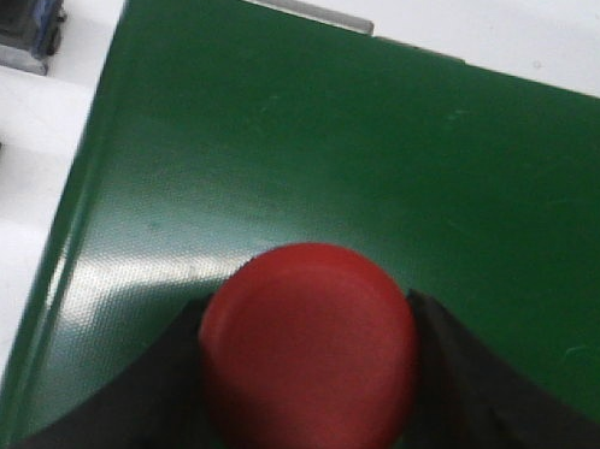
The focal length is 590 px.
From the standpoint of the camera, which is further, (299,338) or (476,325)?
(476,325)

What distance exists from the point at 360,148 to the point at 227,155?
0.04 m

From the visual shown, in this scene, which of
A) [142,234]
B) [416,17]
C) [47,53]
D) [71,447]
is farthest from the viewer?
[416,17]

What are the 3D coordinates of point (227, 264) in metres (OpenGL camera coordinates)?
(-0.021, -0.011, -0.171)

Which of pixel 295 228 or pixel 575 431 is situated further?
pixel 295 228

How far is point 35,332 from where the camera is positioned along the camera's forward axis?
0.529ft

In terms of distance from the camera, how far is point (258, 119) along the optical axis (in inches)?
7.04

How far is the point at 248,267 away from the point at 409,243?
8.1 centimetres

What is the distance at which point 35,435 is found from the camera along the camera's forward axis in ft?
0.24

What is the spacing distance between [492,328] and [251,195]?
0.08m

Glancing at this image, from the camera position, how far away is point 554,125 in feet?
0.64

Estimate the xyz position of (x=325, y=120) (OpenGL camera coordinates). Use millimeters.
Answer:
(8, 32, -182)

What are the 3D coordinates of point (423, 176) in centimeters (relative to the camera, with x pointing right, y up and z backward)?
(3.9, 1.5, -18.4)

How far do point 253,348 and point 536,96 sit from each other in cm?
14.0

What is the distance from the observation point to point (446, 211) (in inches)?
7.21

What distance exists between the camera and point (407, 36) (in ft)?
0.88

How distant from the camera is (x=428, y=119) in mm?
187

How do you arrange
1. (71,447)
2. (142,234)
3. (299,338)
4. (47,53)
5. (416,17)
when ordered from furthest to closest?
(416,17), (47,53), (142,234), (299,338), (71,447)

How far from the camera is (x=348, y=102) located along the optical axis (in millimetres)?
184

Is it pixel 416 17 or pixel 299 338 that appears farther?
pixel 416 17

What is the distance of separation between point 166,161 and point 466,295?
0.10 metres

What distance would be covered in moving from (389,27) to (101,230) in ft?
0.55

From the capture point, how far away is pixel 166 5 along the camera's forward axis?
0.592 feet
